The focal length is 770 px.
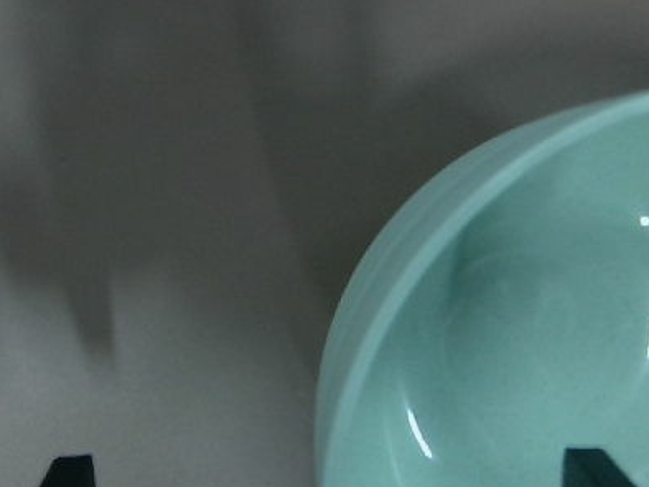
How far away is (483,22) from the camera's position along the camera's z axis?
7.29 inches

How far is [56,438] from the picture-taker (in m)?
0.189

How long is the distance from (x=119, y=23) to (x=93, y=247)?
0.172 feet

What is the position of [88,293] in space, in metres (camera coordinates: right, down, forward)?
(-0.056, 0.012, 0.182)

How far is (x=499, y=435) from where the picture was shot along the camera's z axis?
0.205 m

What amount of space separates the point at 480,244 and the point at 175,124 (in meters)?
0.078

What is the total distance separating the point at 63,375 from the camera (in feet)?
0.608

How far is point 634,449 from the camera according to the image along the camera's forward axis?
20.9 cm

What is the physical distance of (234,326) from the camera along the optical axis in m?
0.192

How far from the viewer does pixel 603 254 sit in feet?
0.644

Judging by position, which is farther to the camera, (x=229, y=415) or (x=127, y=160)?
(x=229, y=415)

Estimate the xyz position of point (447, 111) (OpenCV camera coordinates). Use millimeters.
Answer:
(30, -33, 189)

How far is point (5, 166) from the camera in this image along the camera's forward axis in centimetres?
17.0

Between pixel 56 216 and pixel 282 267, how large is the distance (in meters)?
0.055

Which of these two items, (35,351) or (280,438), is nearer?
(35,351)

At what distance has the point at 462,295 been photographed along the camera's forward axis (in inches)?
7.53

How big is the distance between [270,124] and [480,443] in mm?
98

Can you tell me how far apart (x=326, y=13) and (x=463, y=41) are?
3.5 cm

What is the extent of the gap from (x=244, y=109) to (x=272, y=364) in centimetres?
6.5

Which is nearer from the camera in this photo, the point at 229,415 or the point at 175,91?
the point at 175,91

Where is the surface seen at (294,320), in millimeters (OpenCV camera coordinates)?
(-8, 19, 196)
